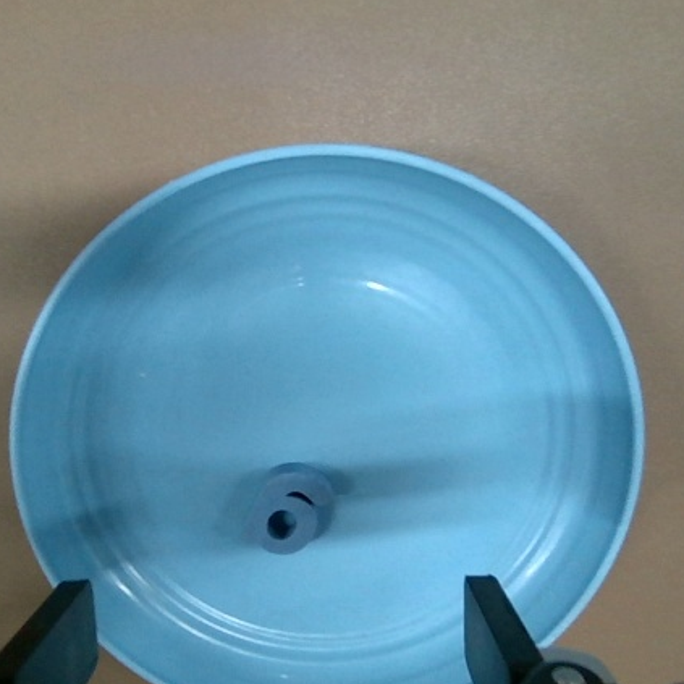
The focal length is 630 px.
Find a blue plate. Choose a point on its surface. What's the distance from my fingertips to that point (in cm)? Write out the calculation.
Where the fingertips would meet: pixel (280, 586), depth ≈ 16.4 cm
Blue plate: pixel (353, 314), depth ≈ 20.3 cm
Forward = object depth - fingertip depth = 20.3 - 16.4 = 3.9 cm
Right of the fingertips ≈ 2.1 cm
Down from the fingertips ≈ -7.4 cm
Total distance = √(forward² + right² + down²) = √(3.9² + 2.1² + (-7.4)²) = 8.6 cm
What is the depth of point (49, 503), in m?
0.203
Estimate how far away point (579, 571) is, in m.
0.207
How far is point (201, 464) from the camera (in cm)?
21.6
